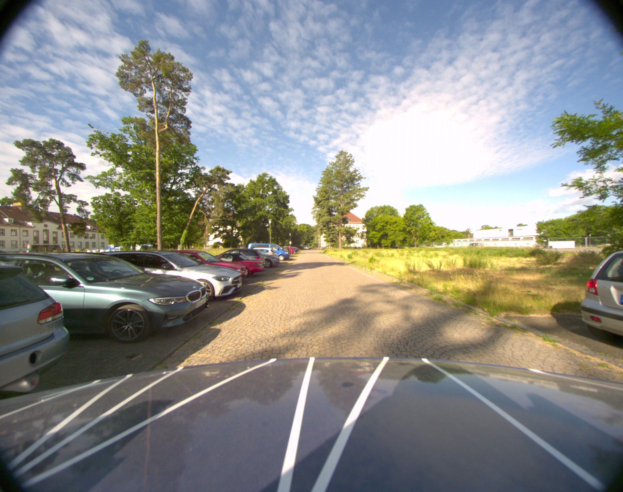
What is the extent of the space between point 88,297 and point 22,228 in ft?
385

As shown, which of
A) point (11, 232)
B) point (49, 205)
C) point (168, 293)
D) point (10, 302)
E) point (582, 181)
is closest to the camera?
point (10, 302)

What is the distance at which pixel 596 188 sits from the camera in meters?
7.36

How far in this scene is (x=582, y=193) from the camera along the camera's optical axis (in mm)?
7729

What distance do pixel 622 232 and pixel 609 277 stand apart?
507 centimetres

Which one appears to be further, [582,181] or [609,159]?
[582,181]

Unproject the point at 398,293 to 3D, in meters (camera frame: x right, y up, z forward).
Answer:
(2.99, -1.58, 7.61)

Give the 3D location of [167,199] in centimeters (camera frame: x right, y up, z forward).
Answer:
(-2903, 973, 4373)

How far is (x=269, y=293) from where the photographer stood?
7.96m

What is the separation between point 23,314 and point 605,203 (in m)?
13.5

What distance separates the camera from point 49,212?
4049 centimetres

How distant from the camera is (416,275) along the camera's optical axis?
10824mm

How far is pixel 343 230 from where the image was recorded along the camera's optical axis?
5916 cm

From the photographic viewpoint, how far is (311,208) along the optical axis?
69632mm

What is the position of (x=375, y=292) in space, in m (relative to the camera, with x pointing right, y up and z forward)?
(2.17, -1.54, 7.59)

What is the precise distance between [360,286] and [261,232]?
212ft

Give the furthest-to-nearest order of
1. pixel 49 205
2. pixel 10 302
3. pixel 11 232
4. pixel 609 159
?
1. pixel 11 232
2. pixel 49 205
3. pixel 609 159
4. pixel 10 302

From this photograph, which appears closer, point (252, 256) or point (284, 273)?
point (252, 256)

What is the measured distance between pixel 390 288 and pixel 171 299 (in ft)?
23.8

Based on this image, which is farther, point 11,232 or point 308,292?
point 11,232

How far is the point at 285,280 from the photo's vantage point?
1090 cm

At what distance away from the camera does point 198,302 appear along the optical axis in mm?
4486

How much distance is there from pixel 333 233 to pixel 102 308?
6377 centimetres
